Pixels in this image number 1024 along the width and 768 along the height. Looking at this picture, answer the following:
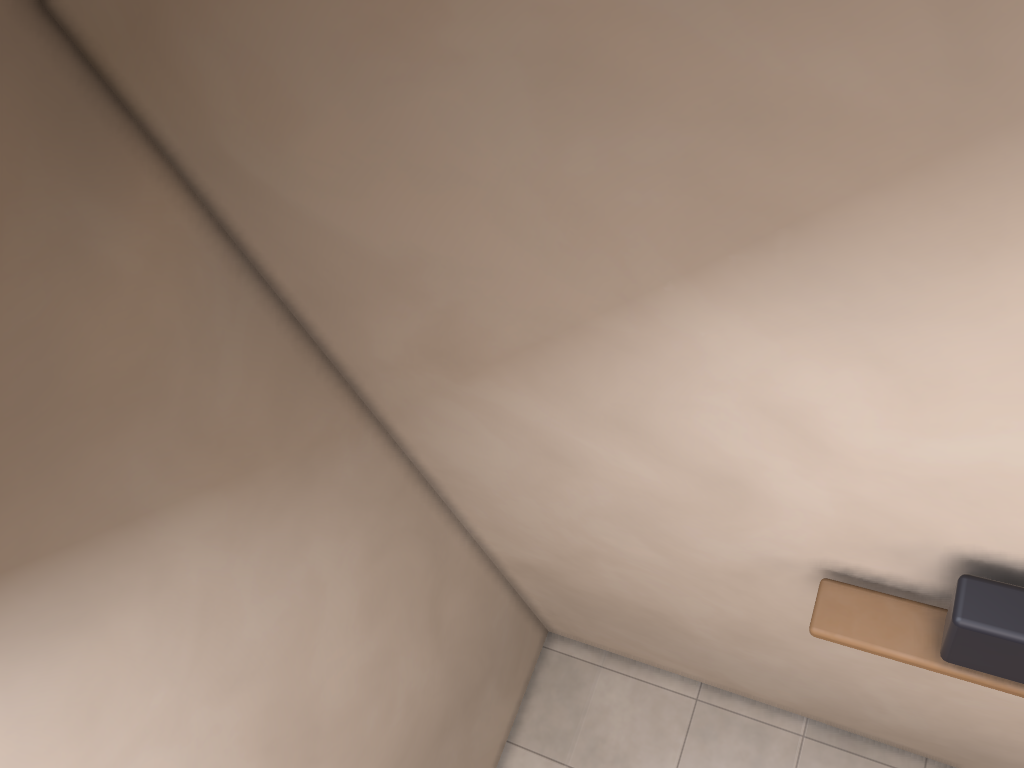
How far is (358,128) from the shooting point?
0.924 metres

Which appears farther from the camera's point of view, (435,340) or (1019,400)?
(435,340)

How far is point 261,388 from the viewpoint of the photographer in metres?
1.369

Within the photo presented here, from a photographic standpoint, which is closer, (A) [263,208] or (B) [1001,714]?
(A) [263,208]

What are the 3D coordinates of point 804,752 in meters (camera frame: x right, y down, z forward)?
(0.793, 0.999, 2.267)

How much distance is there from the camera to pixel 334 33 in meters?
0.816

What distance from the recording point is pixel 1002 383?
862 mm

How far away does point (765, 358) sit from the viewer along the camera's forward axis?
987mm

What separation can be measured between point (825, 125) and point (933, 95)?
8.3 cm

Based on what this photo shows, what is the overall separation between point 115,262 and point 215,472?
37.1cm

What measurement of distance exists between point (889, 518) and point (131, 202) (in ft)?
3.705

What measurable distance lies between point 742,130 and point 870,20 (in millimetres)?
143

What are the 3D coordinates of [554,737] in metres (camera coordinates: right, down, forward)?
(0.126, 1.051, 2.485)

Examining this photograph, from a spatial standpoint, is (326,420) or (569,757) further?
(569,757)

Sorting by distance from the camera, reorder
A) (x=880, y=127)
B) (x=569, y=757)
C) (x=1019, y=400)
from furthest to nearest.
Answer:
(x=569, y=757), (x=1019, y=400), (x=880, y=127)

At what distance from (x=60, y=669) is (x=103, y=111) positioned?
2.414 feet

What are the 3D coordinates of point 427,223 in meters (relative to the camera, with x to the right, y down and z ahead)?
(-0.104, -0.197, 1.026)

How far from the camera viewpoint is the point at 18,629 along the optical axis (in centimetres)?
106.1

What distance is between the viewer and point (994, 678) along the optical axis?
4.077 ft

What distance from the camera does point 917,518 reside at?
1161 millimetres

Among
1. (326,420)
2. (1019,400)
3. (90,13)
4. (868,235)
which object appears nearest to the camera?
(868,235)

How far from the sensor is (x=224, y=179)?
1126 millimetres

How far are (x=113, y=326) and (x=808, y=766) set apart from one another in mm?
2065
